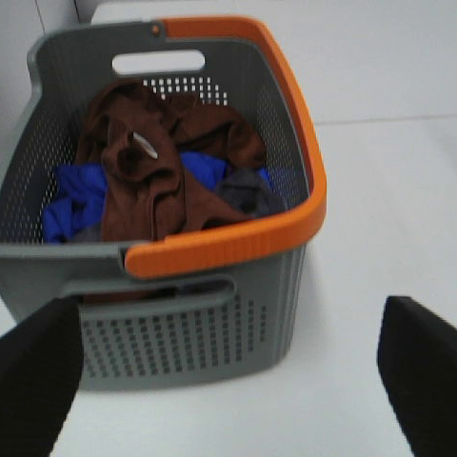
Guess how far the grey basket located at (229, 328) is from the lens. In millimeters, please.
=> I'd say 373 millimeters.
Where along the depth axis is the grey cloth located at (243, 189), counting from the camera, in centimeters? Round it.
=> That's 52 centimeters.
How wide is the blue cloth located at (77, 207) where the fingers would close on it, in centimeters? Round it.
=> I'd estimate 5 centimeters.
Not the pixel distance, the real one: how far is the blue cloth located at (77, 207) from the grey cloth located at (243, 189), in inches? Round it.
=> Estimated: 7 inches.
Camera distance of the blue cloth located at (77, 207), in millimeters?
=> Roughly 490 millimeters.
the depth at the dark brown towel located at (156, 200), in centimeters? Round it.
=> Looks like 44 centimeters.
